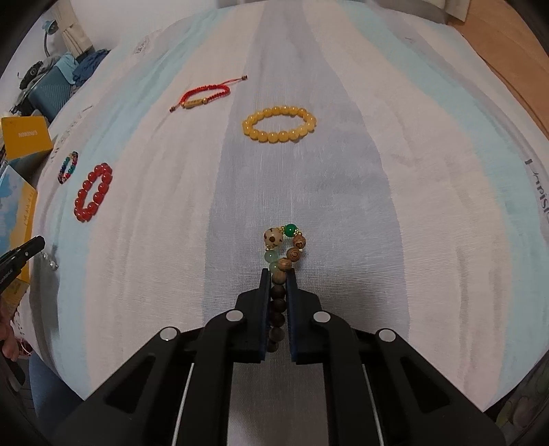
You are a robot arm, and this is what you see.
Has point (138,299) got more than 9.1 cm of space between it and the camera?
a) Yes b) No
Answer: a
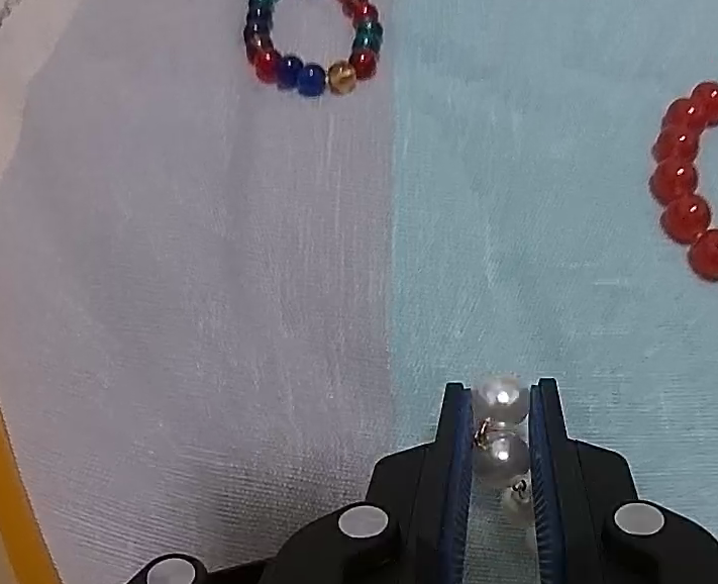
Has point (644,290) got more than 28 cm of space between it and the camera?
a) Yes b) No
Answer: b
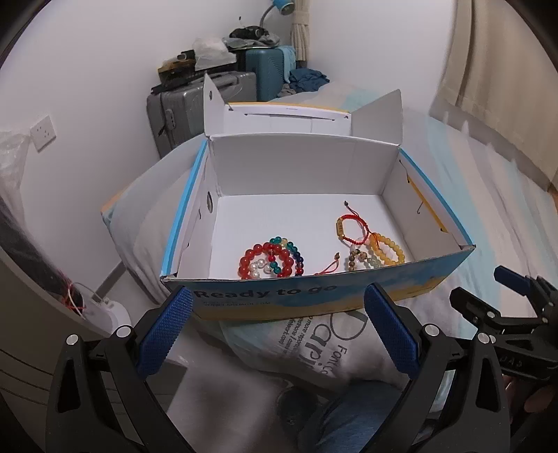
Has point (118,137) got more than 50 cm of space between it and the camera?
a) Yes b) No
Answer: a
